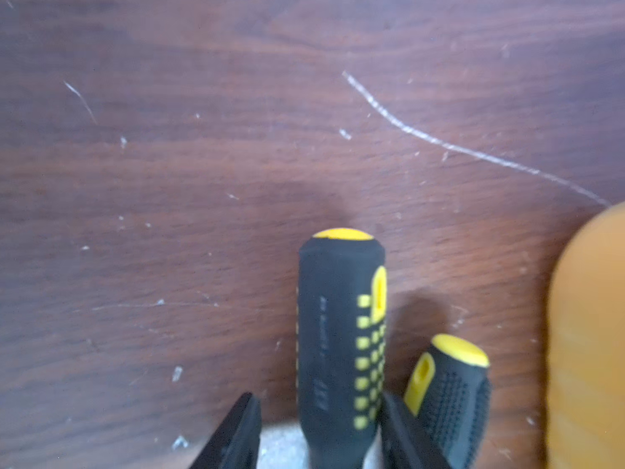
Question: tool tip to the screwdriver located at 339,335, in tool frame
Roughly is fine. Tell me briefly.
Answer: Travel 0 in to the right, 1 in up and 0 in back.

